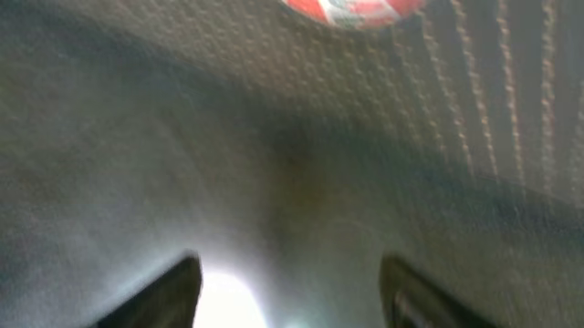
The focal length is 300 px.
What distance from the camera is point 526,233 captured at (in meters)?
0.275

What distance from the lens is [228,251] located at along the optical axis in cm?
25.5

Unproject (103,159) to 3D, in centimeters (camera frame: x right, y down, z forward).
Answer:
(-16.6, -0.6, 26.5)

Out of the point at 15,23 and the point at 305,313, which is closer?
the point at 305,313

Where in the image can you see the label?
[351,9]

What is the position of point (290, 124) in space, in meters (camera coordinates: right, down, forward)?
(0.000, -0.041, 0.285)

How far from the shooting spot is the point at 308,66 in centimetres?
24.8

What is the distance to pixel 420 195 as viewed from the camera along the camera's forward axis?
0.277 metres

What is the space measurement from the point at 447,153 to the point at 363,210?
0.095 metres

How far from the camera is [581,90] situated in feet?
0.639

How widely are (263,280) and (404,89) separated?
19.5 centimetres

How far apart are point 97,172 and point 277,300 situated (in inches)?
7.58

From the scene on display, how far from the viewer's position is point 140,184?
262mm

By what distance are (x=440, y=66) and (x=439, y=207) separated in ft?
0.425

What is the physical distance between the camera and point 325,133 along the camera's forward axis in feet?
0.936

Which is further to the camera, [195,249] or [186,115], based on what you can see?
[186,115]

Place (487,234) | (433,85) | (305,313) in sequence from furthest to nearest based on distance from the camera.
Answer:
(487,234) > (305,313) > (433,85)

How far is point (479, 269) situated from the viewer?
26.5 cm
